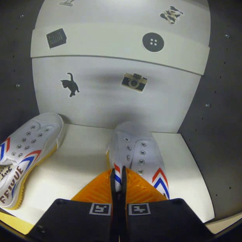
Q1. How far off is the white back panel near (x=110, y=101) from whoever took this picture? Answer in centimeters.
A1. Somewhere near 24.5 centimeters.

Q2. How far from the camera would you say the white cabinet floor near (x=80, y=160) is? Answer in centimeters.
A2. Depth: 18.9 centimeters.

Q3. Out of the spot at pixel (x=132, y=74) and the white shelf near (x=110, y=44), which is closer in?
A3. Looks like the white shelf near (x=110, y=44).

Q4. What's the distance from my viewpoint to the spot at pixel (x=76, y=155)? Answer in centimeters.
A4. 19.6 centimeters or so.

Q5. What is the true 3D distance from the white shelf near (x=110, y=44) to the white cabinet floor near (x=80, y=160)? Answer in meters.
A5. It's about 0.222 meters.

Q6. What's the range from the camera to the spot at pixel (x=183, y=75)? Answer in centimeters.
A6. I'd estimate 21.1 centimeters.

